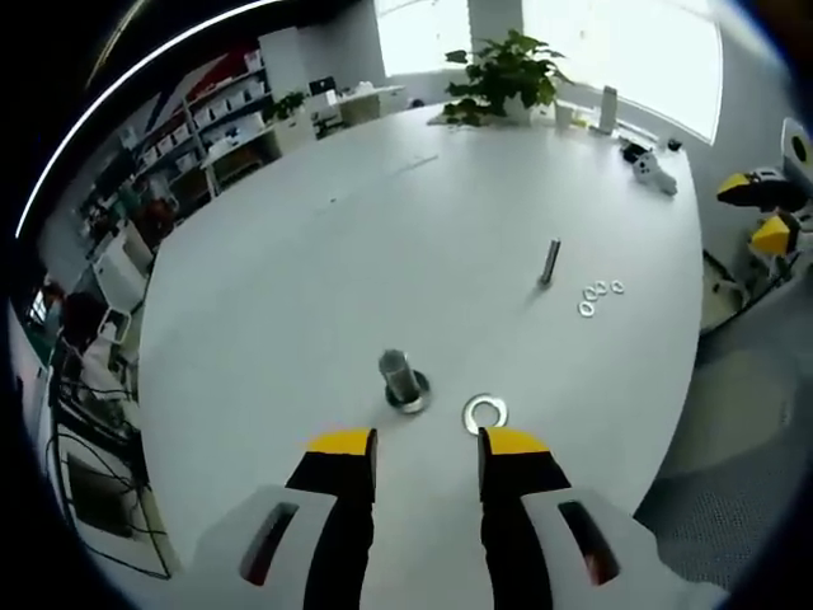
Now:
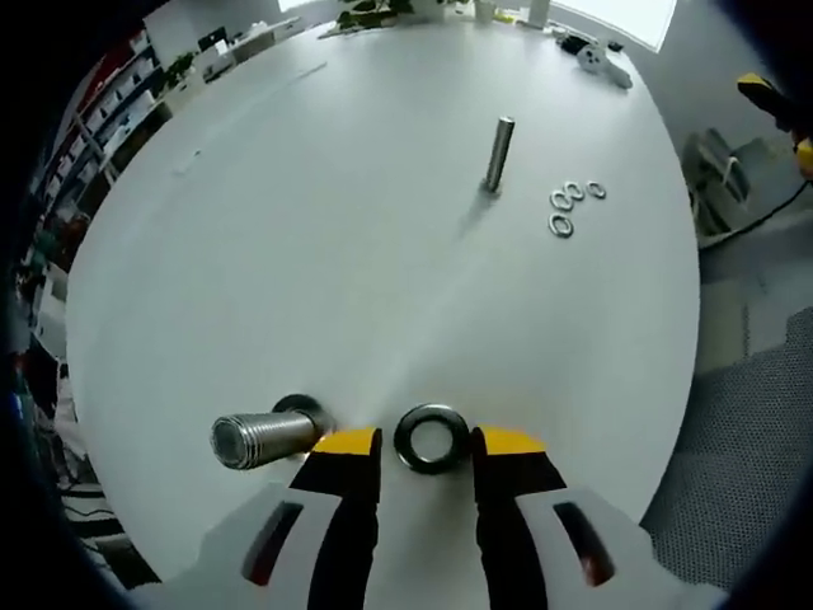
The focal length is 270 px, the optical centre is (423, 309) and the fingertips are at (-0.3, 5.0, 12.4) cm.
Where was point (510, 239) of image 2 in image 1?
[550, 315]
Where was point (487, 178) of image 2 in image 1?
[542, 275]
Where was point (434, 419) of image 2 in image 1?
[488, 404]
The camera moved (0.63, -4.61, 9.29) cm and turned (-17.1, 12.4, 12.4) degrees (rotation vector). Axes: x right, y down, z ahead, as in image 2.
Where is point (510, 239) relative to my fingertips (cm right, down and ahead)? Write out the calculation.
Match in image 1: (550, 315)
Lens distortion: too large to triangulate
Estimated depth ≈ 16.0 cm
Right of the camera ≈ 5.5 cm
Down from the camera ≈ -4.4 cm
From the fingertips = (right, down, depth) - fingertips = (5.5, -4.4, 16.0) - (-0.3, 5.0, 12.4) = (5.8, -9.4, 3.6) cm
Between the fingers? no
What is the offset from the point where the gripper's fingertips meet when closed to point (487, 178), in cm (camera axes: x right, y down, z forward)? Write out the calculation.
Match in image 1: (542, 275)
Lens distortion: too large to triangulate
Estimated depth ≈ 16.3 cm
Right of the camera ≈ 4.3 cm
Down from the camera ≈ -8.9 cm
From the fingertips = (right, down, depth) - fingertips = (4.3, -8.9, 16.3) - (-0.3, 5.0, 12.4) = (4.6, -13.9, 3.9) cm
Between the fingers? no
